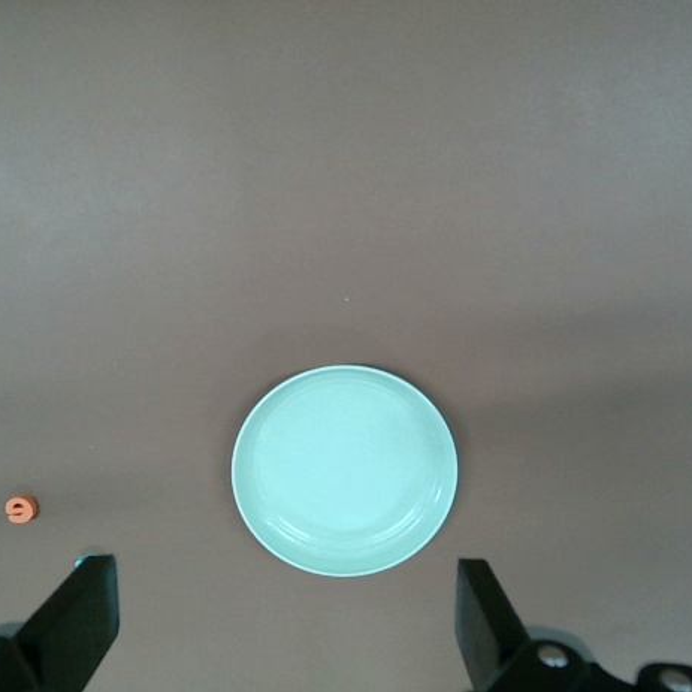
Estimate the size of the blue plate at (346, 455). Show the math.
Actual size ≈ 19.7 cm
Opposite edges: (232, 470), (456, 470)
Apparent size = 456 − 232 = 224 px
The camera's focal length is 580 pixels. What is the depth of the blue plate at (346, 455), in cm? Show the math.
Depth = focal length × actual size / apparent size = 580 × 19.7 / 224 = 51.0 cm
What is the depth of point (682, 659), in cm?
57.0
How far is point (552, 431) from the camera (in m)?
0.520
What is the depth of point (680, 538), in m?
0.541
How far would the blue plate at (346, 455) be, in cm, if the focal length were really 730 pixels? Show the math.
Depth = focal length × actual size / apparent size = 730 × 19.7 / 224 = 64.2 cm
